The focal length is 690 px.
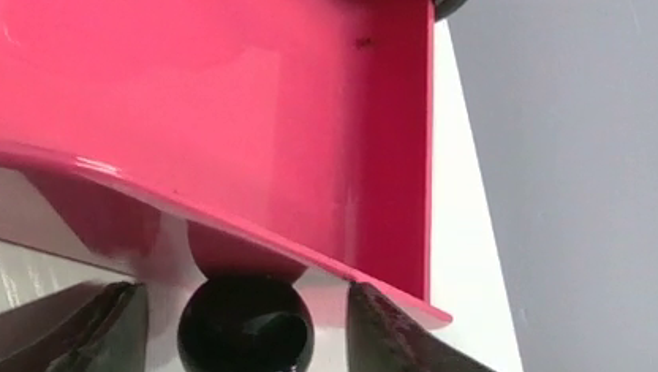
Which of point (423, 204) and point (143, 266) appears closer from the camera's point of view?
point (143, 266)

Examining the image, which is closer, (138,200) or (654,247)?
(138,200)

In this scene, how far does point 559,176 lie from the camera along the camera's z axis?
0.537 metres

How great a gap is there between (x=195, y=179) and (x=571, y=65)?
16.19 inches

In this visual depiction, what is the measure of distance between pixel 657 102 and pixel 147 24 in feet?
1.432

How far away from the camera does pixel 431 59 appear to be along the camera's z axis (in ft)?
0.839

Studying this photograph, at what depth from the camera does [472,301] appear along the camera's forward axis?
40.1 cm

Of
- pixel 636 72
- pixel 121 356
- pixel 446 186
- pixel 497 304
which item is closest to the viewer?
pixel 121 356

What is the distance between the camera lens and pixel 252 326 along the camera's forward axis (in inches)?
5.72

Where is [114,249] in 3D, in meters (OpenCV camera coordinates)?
(-0.041, 0.012, 0.128)

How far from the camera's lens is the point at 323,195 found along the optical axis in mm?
231

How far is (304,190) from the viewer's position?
222 millimetres

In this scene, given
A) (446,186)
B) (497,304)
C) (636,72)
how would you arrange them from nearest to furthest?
(446,186) < (497,304) < (636,72)

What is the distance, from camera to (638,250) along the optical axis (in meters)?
0.529

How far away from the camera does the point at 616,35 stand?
19.93 inches

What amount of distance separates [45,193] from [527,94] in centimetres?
47.8

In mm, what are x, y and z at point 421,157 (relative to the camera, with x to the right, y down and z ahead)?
(31, -10, 244)

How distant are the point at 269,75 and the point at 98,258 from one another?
0.094 m

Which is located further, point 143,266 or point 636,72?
point 636,72

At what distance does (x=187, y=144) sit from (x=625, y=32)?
0.420 metres

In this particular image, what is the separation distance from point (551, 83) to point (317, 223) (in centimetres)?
35.4

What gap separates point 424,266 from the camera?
232mm

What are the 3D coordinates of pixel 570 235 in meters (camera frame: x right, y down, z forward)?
(0.181, 0.038, 0.544)
